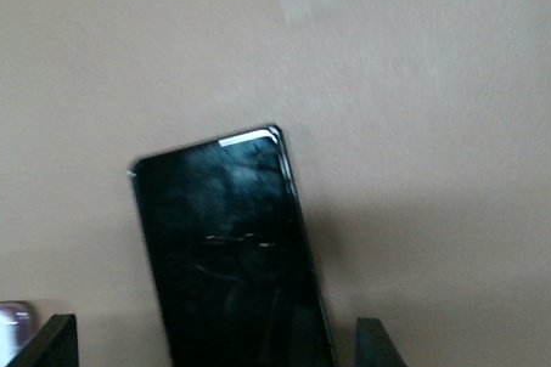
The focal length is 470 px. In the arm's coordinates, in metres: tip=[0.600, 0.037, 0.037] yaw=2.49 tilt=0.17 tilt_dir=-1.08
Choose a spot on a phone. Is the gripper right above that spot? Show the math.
Phone: pixel (247, 329)
Where the gripper would land: (236, 294)
Offset right in the image ≈ 0.005 m
Offset up in the image ≈ -0.015 m
Image right, in the arm's axes = (cos(yaw), sin(yaw)) = (cos(2.49), sin(2.49)) = (-0.795, 0.606)
Image up, in the arm's axes = (-sin(yaw), cos(yaw)) = (-0.606, -0.795)
Move = offset right · image right + offset up · image up = 0.005 · (-0.795, 0.606) + (-0.015) · (-0.606, -0.795) = (0.005, 0.015) m
Target = tip + move = (0.600, 0.037) + (0.005, 0.015) = (0.605, 0.052) m
Distance to move = √(0.005² + 0.015²) = 0.016 m
Lined up (within 0.02 m)? 0.016 < 0.02, so yes
